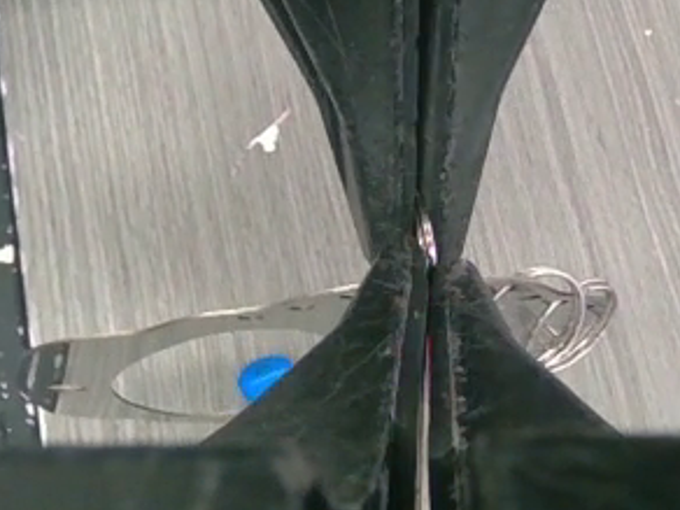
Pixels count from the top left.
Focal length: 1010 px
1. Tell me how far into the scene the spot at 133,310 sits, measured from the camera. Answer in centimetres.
Roughly 39.6 cm
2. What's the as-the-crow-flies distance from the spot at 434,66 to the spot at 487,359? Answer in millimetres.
Roughly 42 mm
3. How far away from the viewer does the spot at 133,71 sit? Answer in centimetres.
Roughly 41.5 cm
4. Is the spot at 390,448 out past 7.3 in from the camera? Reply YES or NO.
NO
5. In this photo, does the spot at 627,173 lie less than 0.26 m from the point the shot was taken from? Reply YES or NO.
NO
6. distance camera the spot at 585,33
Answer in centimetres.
Roughly 45.4 cm
